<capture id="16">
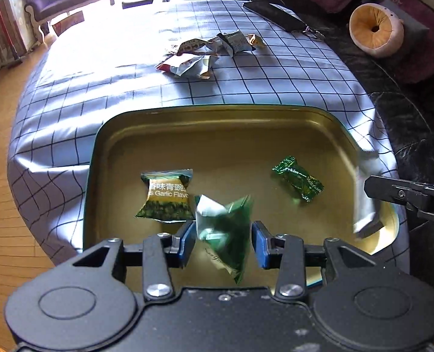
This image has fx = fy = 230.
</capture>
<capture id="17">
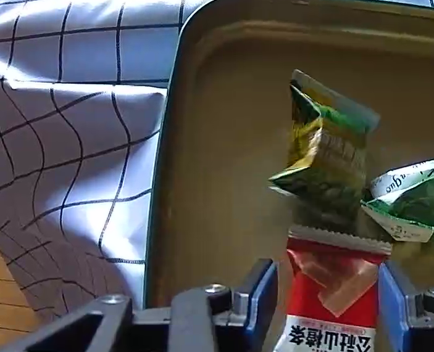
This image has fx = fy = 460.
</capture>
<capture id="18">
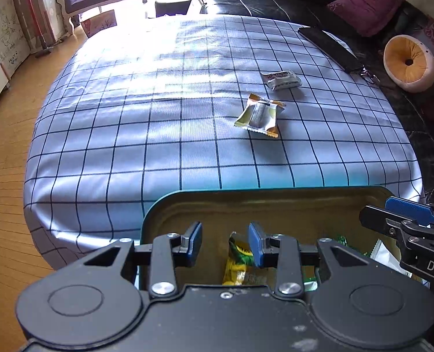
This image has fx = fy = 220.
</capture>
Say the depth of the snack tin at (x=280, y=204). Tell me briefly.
Maybe 21.7 cm.
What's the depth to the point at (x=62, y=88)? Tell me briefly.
28.9 cm or so.
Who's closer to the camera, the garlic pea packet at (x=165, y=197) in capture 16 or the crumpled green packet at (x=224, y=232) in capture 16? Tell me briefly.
The crumpled green packet, by the look of it.
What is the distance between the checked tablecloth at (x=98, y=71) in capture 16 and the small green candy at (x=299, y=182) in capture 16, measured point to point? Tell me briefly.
Around 35.9 cm, point to point.
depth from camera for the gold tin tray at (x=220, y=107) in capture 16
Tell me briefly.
Looks like 26.3 cm.
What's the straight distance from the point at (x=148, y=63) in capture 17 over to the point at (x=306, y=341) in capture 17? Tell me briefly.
Close to 18.7 cm.
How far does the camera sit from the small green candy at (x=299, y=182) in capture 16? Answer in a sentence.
The depth is 23.9 cm.
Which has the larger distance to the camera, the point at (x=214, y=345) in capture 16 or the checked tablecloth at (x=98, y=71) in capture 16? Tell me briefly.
the checked tablecloth at (x=98, y=71) in capture 16
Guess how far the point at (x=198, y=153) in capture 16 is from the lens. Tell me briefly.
Close to 25.4 cm.
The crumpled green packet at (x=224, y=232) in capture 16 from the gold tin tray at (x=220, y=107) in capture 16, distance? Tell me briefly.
~17.4 cm
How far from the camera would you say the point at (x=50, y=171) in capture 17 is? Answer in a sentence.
It's roughly 29.2 cm from the lens.
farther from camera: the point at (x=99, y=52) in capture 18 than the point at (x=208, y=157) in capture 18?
Yes.
